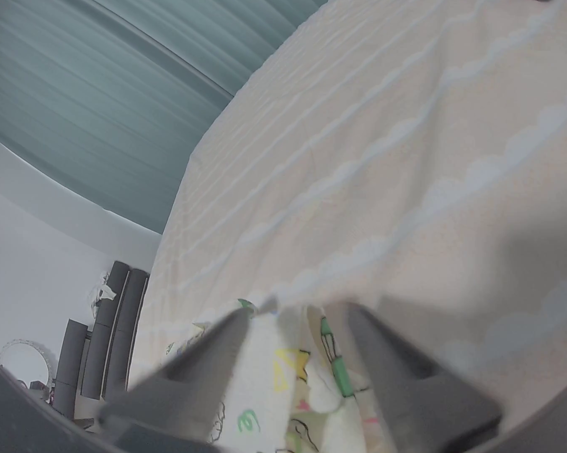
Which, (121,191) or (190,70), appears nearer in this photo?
(190,70)

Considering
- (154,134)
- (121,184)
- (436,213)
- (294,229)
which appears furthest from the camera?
(121,184)

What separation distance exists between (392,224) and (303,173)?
121mm

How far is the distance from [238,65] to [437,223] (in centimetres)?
144.2

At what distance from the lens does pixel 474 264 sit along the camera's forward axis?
3.24 inches

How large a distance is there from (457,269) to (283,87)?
0.489 metres

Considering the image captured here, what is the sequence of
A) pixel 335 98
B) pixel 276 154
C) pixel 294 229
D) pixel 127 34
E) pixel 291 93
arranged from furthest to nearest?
pixel 127 34
pixel 291 93
pixel 276 154
pixel 335 98
pixel 294 229

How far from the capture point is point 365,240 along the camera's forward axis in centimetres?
13.7

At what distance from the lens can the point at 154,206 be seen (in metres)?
1.930

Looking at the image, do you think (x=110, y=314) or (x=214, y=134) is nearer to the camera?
(x=214, y=134)

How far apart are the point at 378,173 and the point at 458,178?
0.192 ft

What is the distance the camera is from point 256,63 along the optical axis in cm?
109.6

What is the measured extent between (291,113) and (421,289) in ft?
1.029

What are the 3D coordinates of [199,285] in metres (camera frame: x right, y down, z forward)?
(-0.123, 0.088, 0.309)

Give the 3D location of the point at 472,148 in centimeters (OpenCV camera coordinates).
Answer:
(11.1, -4.2, 9.5)

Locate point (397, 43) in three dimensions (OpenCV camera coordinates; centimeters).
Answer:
(13.7, -21.5, 18.4)

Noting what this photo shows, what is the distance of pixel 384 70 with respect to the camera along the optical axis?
0.184 metres

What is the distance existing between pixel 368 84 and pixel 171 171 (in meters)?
1.838

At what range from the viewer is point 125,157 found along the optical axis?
149.7cm

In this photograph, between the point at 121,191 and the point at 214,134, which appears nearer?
the point at 214,134

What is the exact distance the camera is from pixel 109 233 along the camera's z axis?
1.768 meters

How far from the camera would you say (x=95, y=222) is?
1693mm

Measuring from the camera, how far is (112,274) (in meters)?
1.654
